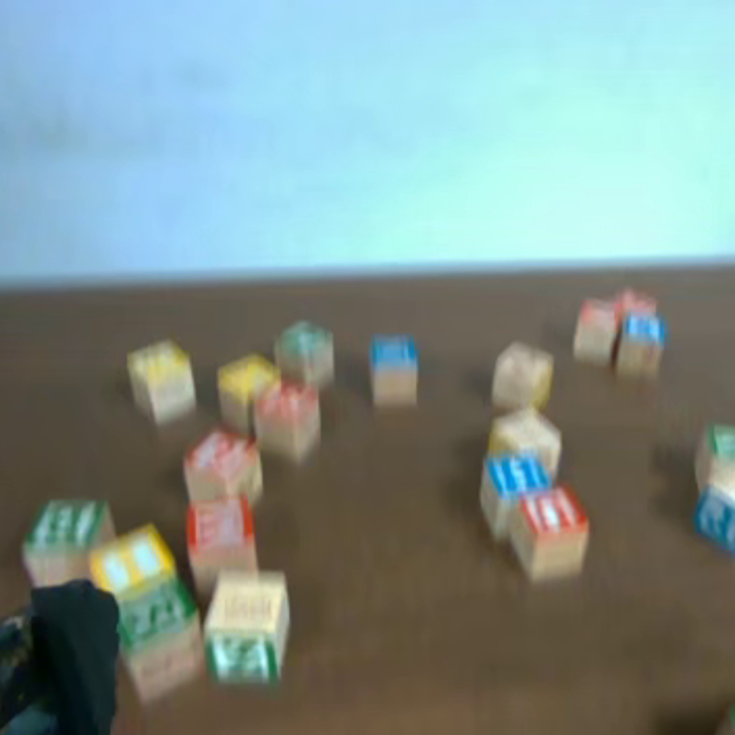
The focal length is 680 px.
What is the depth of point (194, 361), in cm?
50.0
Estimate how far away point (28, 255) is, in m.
0.567
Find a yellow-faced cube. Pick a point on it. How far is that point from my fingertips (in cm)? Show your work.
Where the fingertips would meet: pixel (441, 615), depth ≈ 9.5 cm
Yellow-faced cube: pixel (159, 363), depth ≈ 43.9 cm
Ahead = object depth - fingertip depth = 43.9 - 9.5 = 34.4 cm
Right of the fingertips ≈ -18.7 cm
Down from the fingertips ≈ -4.2 cm
Total distance = √(ahead² + right² + down²) = √(34.4² + (-18.7)² + (-4.2)²) = 39.4 cm
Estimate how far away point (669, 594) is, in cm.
35.0
